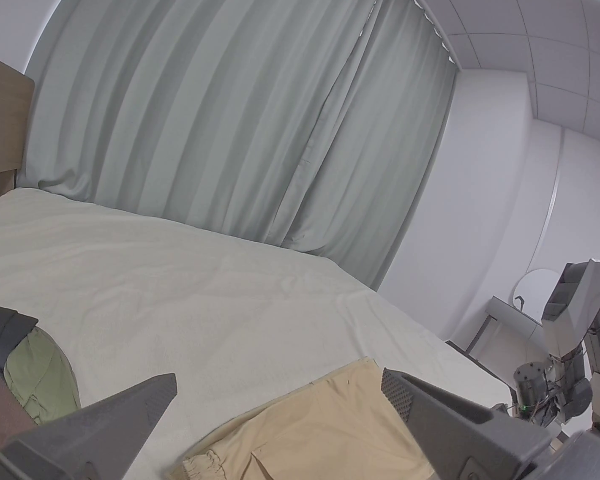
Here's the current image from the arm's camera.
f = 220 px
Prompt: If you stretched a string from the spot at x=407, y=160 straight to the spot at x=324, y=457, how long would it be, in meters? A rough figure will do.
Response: 2.08 m

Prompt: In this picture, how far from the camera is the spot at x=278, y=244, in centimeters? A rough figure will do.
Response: 142 cm

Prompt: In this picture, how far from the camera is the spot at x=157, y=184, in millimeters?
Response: 914 mm

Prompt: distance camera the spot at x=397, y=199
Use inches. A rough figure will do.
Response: 75 in

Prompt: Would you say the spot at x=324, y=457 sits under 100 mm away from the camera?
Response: No

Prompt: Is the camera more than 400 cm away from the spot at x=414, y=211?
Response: No

